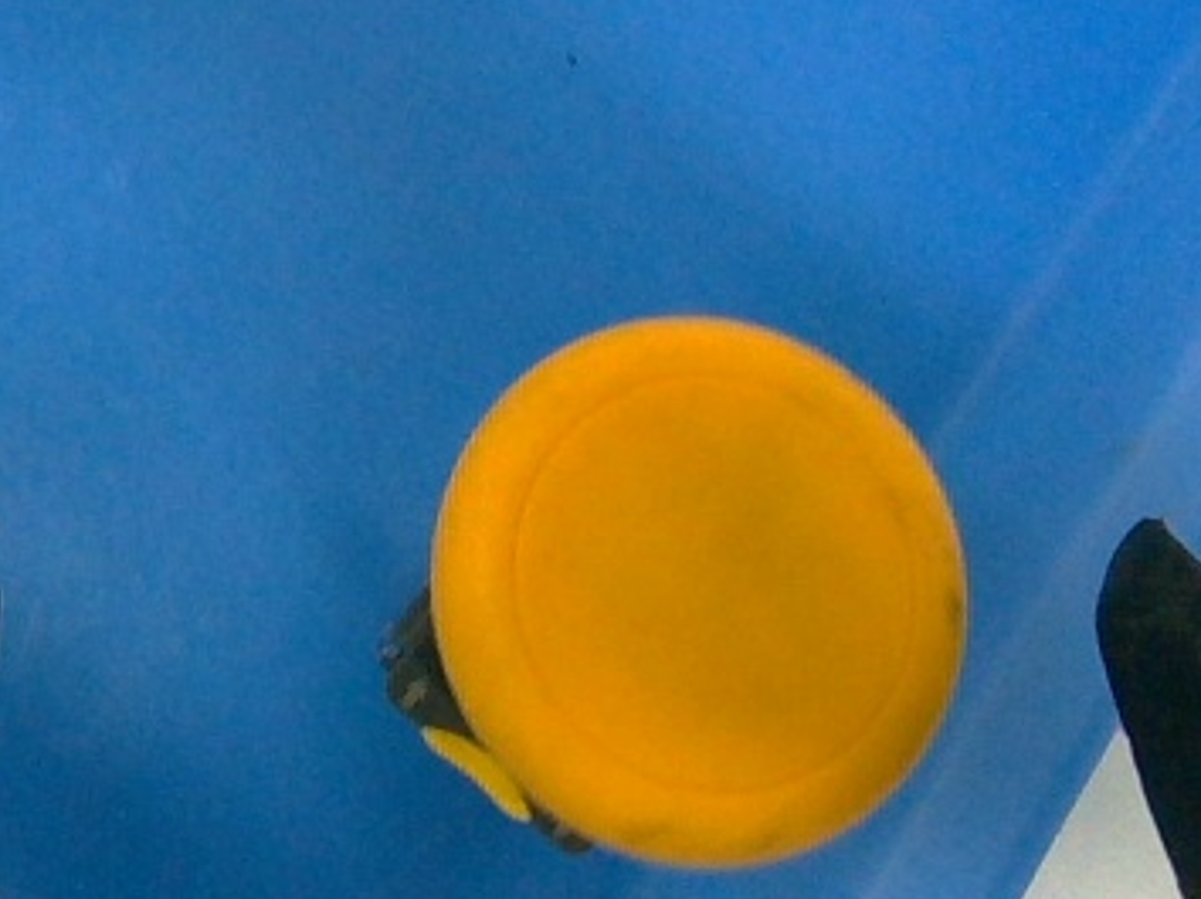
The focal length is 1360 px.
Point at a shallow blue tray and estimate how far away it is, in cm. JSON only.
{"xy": [49, 1], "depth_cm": 18.4}
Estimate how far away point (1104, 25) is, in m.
0.194
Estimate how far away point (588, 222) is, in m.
0.180
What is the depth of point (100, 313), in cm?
17.1
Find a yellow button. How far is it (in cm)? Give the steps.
Location: (697, 568)
Opposite edges: (698, 320), (698, 863)
Size in pixels = 863 − 320 = 543 px
Physical size ≈ 3.6 cm
Distance from the camera = focal length × physical size ÷ size in pixels = 1360 × 3.6 ÷ 543 = 9.0 cm
